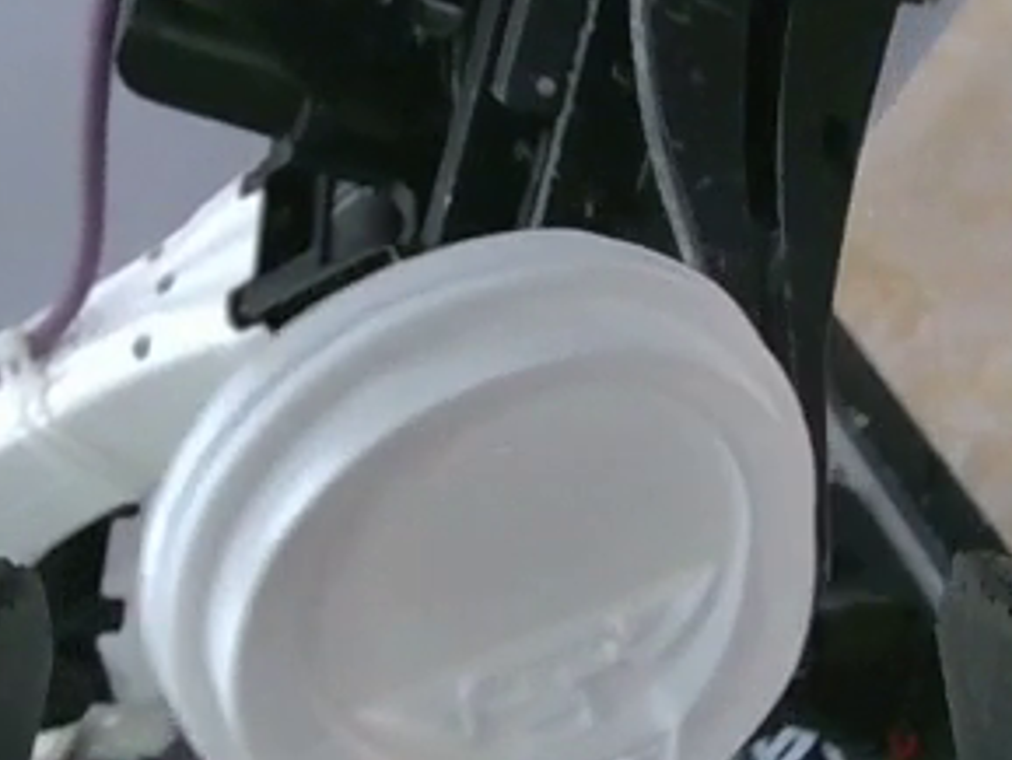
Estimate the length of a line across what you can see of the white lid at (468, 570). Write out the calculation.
Actual size: about 8.4 cm
Opposite edges: (182, 727), (794, 393)
Size in pixels = sqrt((794 - 182)^2 + (727 - 393)^2) = 697 px
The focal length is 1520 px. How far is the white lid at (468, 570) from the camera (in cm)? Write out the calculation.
Depth = focal length * actual size / size in pixels = 1520 * 8.4 / 697 = 18.3 cm
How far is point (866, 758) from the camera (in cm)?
63.3
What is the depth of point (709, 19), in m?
0.246
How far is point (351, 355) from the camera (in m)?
0.165
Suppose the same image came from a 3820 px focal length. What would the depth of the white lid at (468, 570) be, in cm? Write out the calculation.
Depth = focal length * actual size / size in pixels = 3820 * 8.4 / 697 = 46.0 cm
